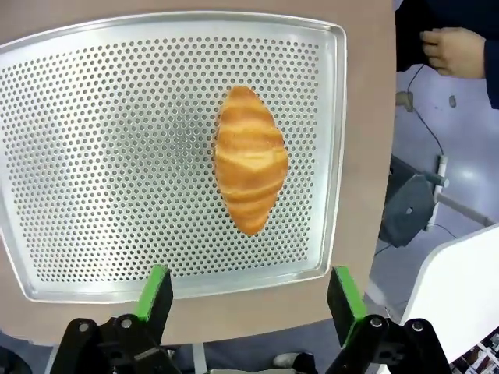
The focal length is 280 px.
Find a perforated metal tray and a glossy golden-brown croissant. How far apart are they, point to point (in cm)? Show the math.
Perforated metal tray: at (79, 156), depth: about 24.9 cm
Glossy golden-brown croissant: at (249, 160), depth: about 23.8 cm
Gap in the image plane: about 17.4 cm
Depth gap = 24.9 - 23.8 = 1.1 cm
Distance = sqrt(gap in the image plane^2 + depth gap^2) = sqrt(17.4^2 + 1.1^2) = 17.4 cm
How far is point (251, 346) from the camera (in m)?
1.598
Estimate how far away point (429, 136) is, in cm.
141.5
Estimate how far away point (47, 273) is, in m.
0.274
